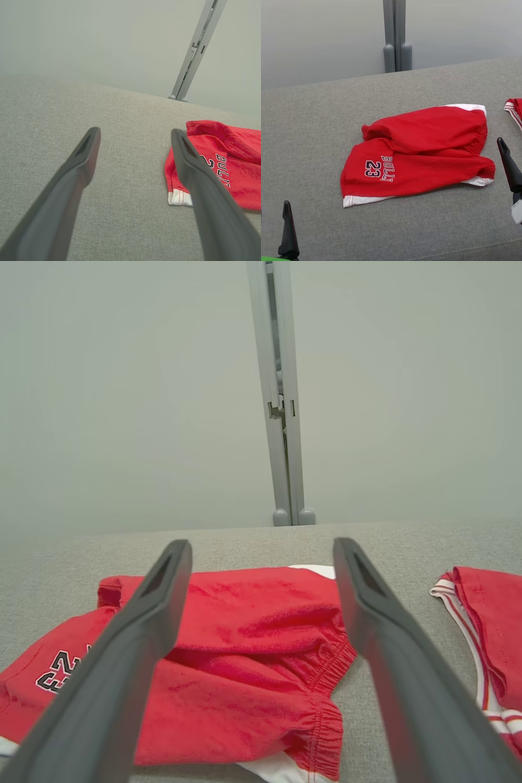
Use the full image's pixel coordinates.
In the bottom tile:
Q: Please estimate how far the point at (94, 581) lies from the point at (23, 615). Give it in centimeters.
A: 8.7 cm.
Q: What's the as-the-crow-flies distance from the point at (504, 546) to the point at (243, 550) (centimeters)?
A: 32.9 cm.
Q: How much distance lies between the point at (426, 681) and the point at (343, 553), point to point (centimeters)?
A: 4.1 cm.
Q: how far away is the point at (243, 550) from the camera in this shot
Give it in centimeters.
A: 49.5 cm.
